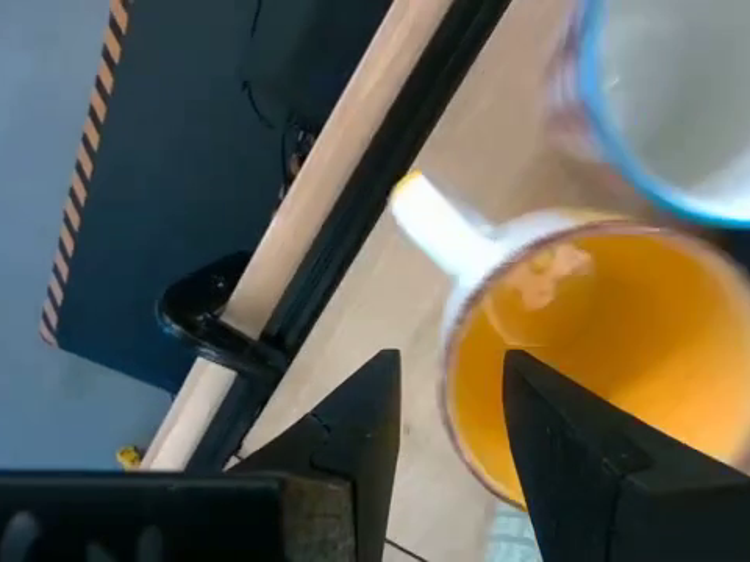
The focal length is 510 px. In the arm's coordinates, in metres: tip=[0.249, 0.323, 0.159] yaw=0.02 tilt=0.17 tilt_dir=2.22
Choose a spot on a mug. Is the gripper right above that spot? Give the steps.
Mug: at (719, 63)
Where the gripper would land: (463, 270)
Offset right in the picture ≈ 0.101 m
Offset up in the picture ≈ 0.085 m
Picture right, in the arm's axes = (cos(yaw), sin(yaw)) = (cos(0.02), sin(0.02)) = (1.000, 0.020)
Picture up, in the arm's axes = (-sin(yaw), cos(yaw)) = (-0.020, 1.000)
Move = offset right · picture right + offset up · picture up = 0.101 · (1.000, 0.020) + 0.085 · (-0.020, 1.000) = (0.099, 0.087) m
New position = tip + move = (0.249, 0.323) + (0.099, 0.087) = (0.348, 0.410) m
Distance to move = √(0.099² + 0.087²) = 0.132 m
Lined up (within 0.02 m)? 0.132 ≥ 0.02, so no
